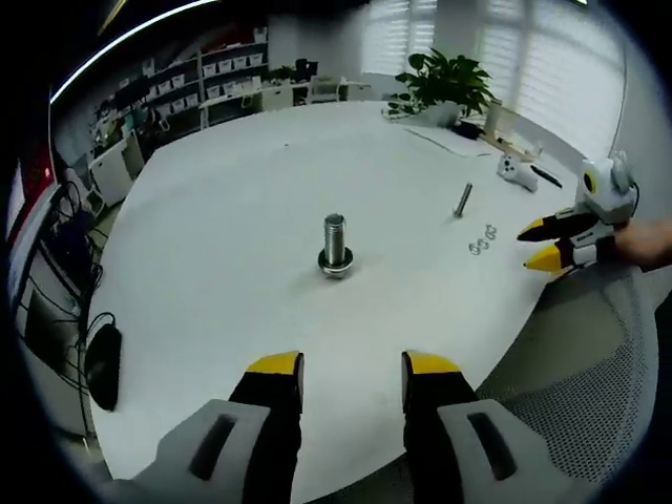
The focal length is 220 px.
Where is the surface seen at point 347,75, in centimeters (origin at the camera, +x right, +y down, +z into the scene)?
(-5.5, -322.9, 302.9)

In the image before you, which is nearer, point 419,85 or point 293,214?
point 293,214

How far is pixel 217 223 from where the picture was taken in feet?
0.962

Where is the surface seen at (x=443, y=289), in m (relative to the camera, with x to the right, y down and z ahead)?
(0.106, 0.039, 0.234)

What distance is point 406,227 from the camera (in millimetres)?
302

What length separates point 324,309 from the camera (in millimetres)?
213

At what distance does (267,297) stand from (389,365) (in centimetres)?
13.8

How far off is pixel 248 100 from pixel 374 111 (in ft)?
13.153

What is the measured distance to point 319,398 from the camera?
155 mm

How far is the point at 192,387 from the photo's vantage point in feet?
0.464

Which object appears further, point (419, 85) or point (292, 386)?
point (419, 85)

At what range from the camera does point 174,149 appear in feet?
1.918

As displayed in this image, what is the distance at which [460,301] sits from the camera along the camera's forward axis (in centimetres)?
22.2

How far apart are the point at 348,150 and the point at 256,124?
483 mm

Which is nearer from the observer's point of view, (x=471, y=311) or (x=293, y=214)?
(x=471, y=311)

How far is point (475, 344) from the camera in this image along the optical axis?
0.187 m

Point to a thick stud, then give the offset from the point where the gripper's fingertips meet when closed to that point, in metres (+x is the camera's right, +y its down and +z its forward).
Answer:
(336, 245), offset (-0.010, -0.060, 0.084)

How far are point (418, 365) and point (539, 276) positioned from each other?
1.005ft
